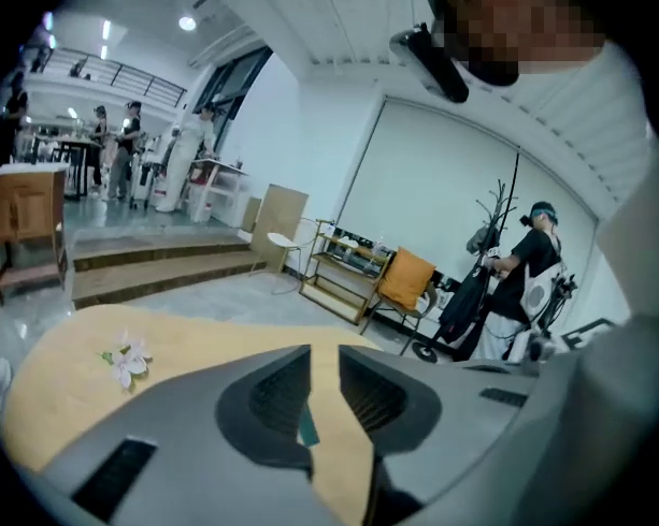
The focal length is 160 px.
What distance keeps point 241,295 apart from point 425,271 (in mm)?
1630

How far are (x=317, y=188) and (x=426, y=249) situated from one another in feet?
4.462

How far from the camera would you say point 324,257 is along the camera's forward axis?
1.622 metres

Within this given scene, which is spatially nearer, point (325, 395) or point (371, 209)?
point (325, 395)

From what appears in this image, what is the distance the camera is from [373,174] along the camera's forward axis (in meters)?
1.683

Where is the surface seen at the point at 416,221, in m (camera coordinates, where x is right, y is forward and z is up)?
(0.925, 1.588, 0.444)

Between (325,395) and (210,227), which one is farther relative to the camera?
(210,227)

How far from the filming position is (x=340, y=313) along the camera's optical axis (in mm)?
1480

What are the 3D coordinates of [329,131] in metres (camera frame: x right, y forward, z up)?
(0.001, 1.595, 1.531)

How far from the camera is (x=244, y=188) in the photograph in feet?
6.848

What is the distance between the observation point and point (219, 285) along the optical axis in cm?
124.2

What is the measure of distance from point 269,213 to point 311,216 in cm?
58.1

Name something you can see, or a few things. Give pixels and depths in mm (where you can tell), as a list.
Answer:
- low shelf (345, 261)
- orange chair (405, 279): 1357 mm

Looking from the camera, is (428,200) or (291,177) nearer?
(428,200)

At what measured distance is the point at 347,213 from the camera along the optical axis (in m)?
1.848

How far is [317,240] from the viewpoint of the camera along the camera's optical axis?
177.2 cm

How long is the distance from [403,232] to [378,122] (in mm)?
1379

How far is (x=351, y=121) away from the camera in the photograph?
149.8 centimetres
